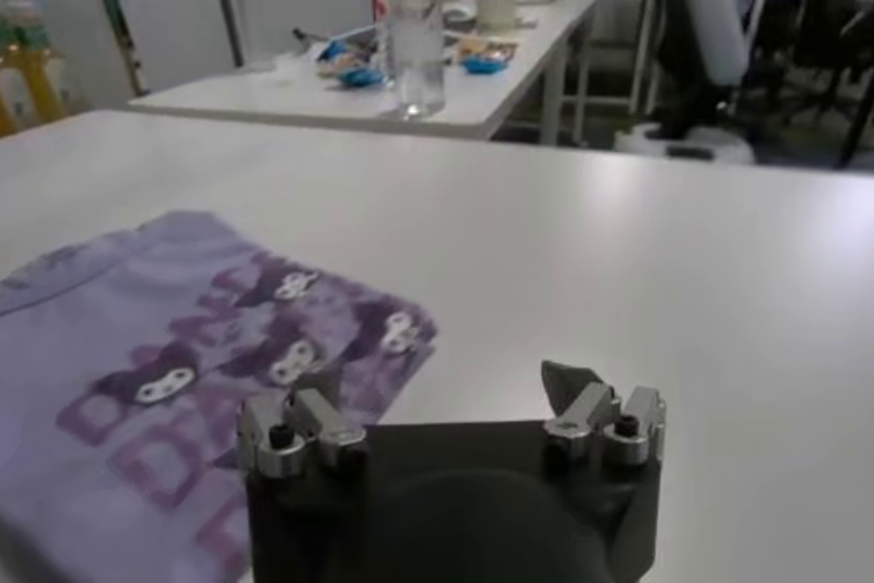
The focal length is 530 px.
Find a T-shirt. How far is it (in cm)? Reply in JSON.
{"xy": [165, 357], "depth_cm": 31.0}
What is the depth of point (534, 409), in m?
0.277
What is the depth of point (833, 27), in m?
2.966
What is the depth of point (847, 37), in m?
2.795
